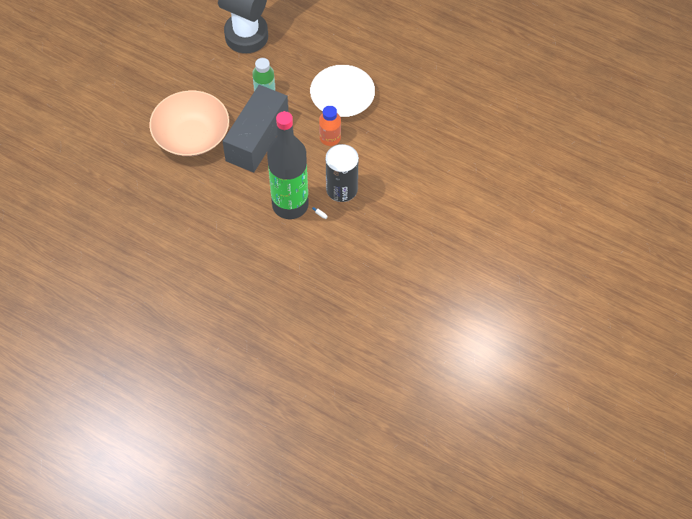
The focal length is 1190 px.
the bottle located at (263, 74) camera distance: 2.52 m
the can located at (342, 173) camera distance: 2.37 m
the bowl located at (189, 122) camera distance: 2.56 m
